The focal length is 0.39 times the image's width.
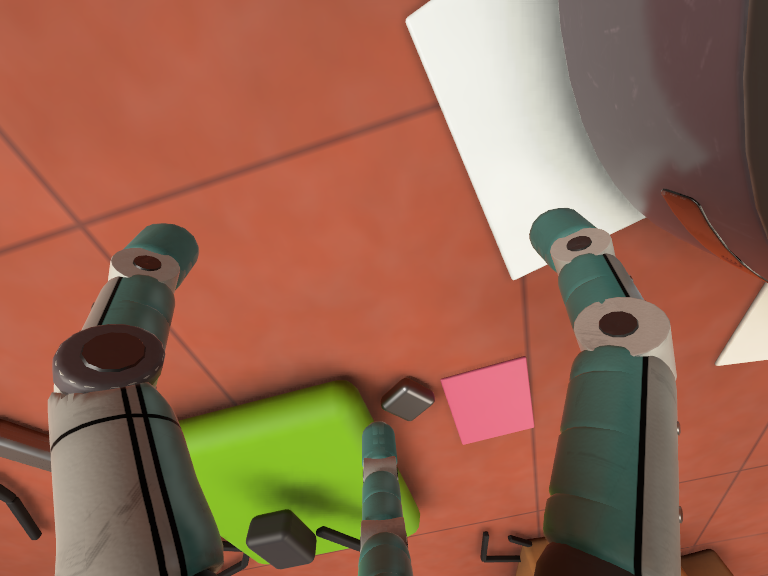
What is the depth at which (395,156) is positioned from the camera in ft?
0.789

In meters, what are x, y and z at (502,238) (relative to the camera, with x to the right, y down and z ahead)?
(0.102, -0.043, 0.277)

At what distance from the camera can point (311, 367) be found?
0.351 meters

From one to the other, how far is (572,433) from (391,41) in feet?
0.778

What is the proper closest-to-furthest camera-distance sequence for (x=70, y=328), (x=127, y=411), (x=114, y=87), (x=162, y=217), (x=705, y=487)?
(x=127, y=411)
(x=114, y=87)
(x=162, y=217)
(x=70, y=328)
(x=705, y=487)

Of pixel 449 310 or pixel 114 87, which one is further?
pixel 449 310

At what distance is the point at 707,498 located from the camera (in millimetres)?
593

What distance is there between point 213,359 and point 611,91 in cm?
38.4

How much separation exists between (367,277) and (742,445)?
660mm

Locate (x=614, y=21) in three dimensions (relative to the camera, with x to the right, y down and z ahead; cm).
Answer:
(10.1, -11.7, 14.1)

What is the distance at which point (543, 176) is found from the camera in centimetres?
25.0

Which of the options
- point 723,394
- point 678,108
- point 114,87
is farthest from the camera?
point 723,394

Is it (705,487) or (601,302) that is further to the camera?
(705,487)

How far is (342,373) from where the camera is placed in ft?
1.178

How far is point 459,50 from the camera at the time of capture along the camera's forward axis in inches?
8.04

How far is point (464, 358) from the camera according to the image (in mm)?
359

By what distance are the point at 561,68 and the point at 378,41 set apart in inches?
4.82

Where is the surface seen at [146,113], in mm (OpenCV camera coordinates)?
(-160, -118, 216)

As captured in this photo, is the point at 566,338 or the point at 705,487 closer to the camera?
the point at 566,338

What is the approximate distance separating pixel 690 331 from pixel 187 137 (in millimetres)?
523

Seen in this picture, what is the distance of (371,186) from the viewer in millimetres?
251

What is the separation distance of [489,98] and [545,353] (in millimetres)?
273

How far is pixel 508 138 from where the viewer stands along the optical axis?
9.21 inches
